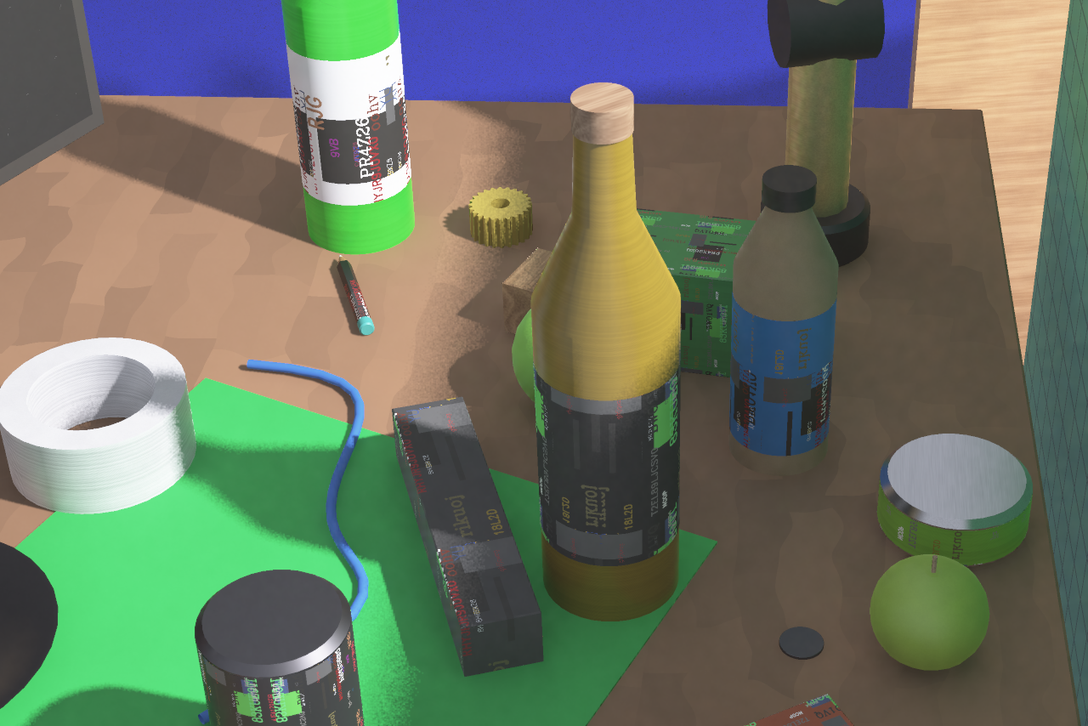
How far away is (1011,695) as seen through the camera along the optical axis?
1066mm

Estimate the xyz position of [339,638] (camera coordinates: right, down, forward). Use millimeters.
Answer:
(-95, 129, 959)

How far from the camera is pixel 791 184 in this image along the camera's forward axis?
1129 millimetres

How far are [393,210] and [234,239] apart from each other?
0.393 ft

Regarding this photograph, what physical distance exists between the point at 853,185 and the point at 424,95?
5.307 ft

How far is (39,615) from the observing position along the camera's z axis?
43.88 inches

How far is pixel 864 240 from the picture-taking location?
4.589 feet

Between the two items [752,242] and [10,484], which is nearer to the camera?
[752,242]

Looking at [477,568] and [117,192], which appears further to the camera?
[117,192]

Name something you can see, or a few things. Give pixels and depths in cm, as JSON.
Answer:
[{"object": "pencil", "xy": [355, 297], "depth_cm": 137.1}, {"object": "bottle", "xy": [607, 384], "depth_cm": 102.6}]

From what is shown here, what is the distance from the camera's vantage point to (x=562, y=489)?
1077 mm

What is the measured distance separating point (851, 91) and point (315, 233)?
15.07 inches

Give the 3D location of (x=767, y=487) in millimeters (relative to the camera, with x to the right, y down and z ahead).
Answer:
(131, 73, 1210)

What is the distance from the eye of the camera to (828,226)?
1376 mm

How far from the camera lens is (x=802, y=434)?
1.203 m

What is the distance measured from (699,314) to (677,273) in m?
0.031

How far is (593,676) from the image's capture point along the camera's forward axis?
108.5cm

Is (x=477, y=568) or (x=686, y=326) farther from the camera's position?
(x=686, y=326)
